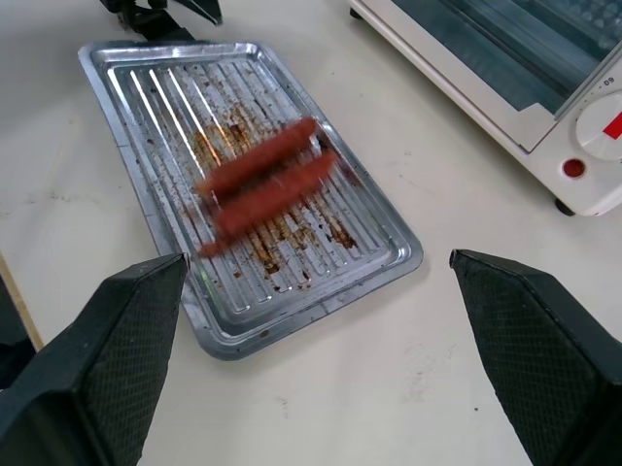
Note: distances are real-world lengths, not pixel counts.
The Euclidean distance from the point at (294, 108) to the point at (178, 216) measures one hundred forty millimetres.
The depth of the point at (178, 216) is two hundred twenty-six millimetres.
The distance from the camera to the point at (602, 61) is two hundred fifty-three millimetres.
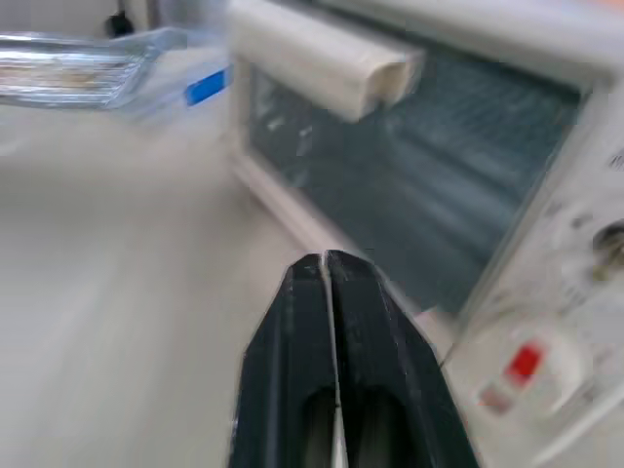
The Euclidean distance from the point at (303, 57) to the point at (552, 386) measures two hundred two millimetres.
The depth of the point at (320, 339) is sixty-four millimetres.
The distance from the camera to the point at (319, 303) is seventy-one millimetres.
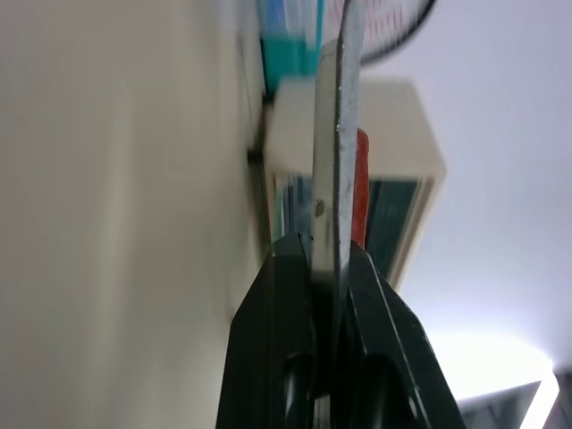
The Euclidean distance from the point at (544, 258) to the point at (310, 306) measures nine hundred eighty-four millimetres.
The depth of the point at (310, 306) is sixty-one millimetres.
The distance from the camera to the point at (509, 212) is seven hundred eighty-one millimetres.
